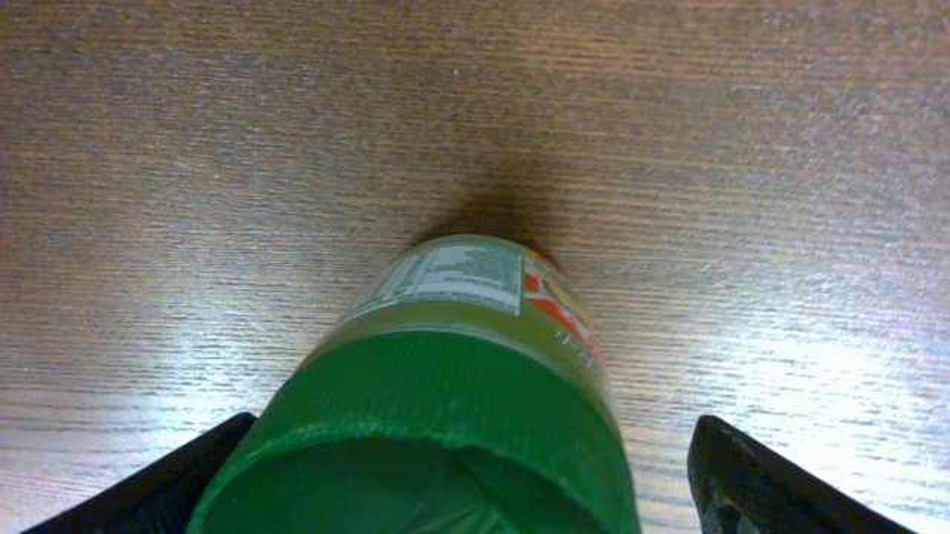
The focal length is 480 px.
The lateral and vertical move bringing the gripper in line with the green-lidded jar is 4mm left and 28mm up.
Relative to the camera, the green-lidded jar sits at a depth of 59mm.
